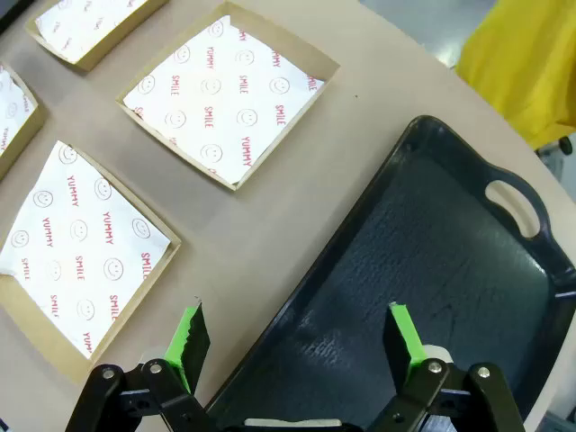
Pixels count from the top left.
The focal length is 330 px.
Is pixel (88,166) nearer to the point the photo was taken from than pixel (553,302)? Yes.
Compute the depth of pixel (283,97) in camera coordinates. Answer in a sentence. Pixel (283,97) lies at roughly 10.9 inches from the camera.
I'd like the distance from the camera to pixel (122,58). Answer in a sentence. Pixel (122,58) has a depth from the camera of 10.4 inches.
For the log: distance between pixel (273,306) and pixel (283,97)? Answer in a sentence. The 3D distance between pixel (273,306) and pixel (283,97) comes to 7.0 inches.
